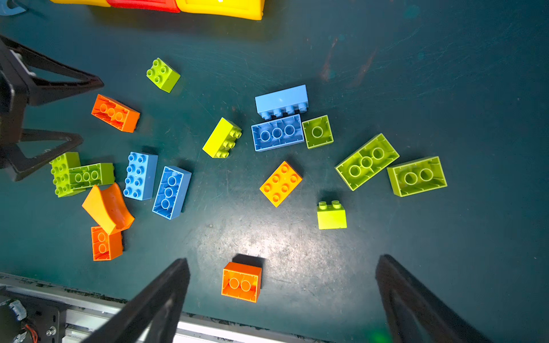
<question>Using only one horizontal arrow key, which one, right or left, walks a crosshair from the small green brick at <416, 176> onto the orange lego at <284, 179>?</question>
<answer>left</answer>
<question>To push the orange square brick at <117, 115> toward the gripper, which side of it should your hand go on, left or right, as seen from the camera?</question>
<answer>left</answer>
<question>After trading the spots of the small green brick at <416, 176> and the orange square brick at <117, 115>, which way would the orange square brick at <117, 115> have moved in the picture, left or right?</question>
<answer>right</answer>
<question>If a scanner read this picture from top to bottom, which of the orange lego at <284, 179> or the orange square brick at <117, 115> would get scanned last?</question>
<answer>the orange lego</answer>
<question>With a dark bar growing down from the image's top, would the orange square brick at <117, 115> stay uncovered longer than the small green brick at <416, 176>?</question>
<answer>no</answer>
